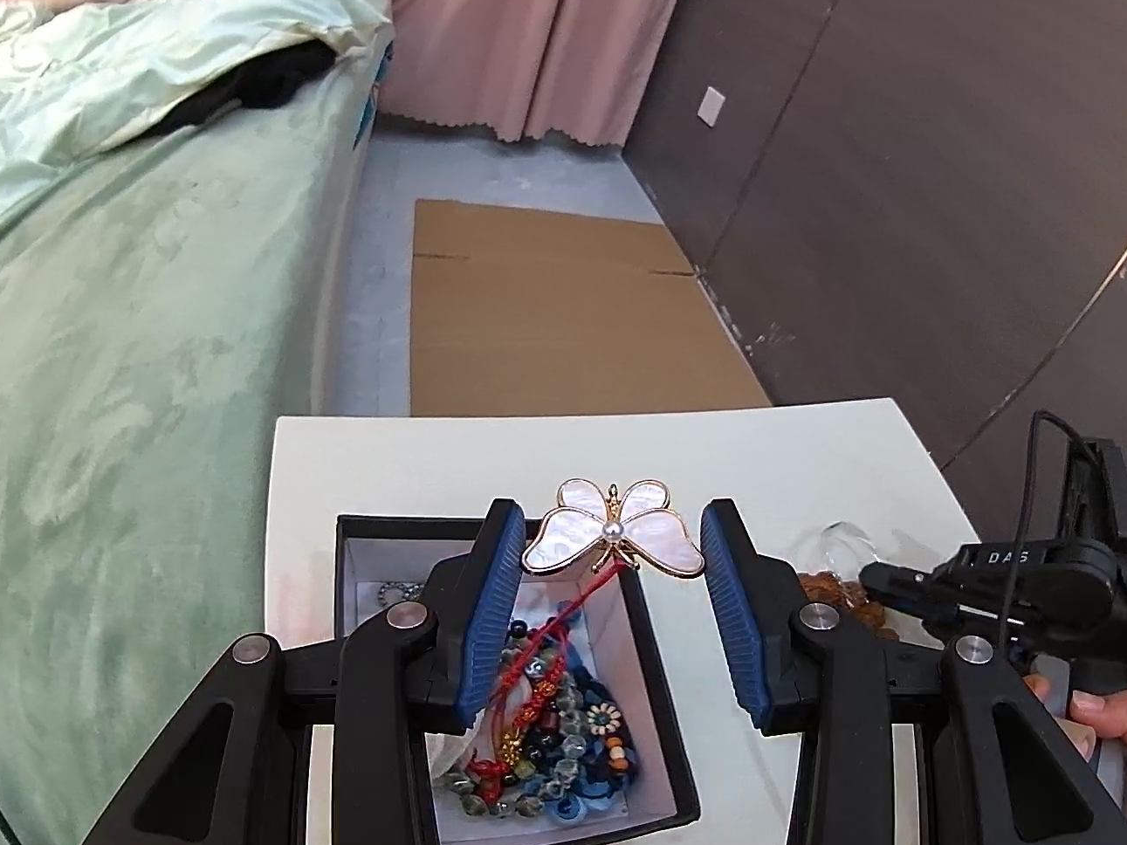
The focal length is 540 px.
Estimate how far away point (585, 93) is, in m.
1.408
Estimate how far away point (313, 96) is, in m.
0.500
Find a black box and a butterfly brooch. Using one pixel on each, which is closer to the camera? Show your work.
Black box: at (379, 549), depth ≈ 16.8 cm
Butterfly brooch: at (636, 525), depth ≈ 11.8 cm
Compare the depths: 11.8 < 16.8
Answer: butterfly brooch
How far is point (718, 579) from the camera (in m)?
0.096
